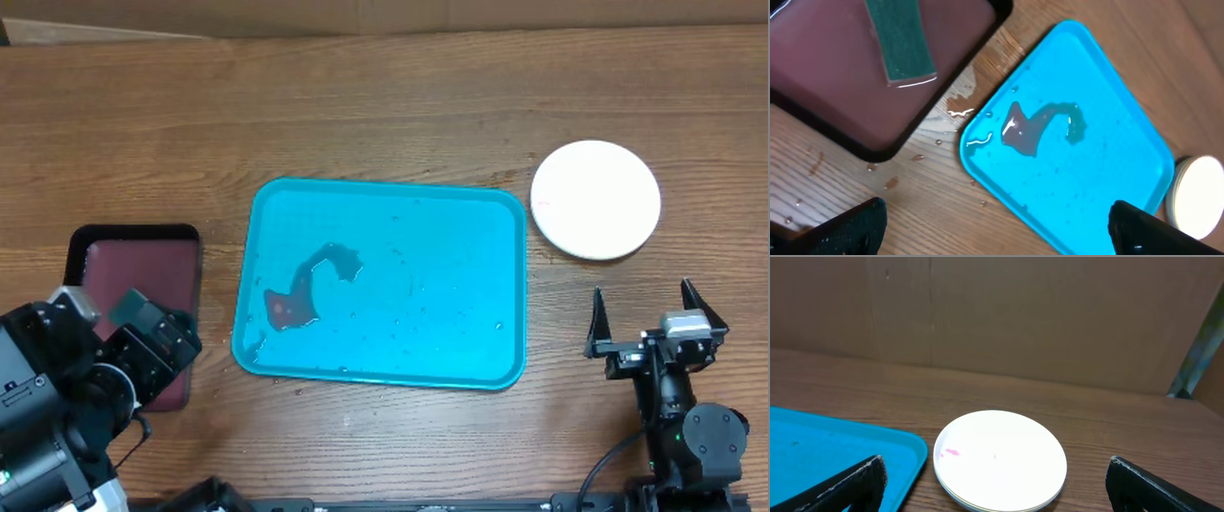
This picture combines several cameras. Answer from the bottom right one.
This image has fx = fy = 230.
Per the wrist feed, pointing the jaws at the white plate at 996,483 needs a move down.
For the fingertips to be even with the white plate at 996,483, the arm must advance 5.6 inches.
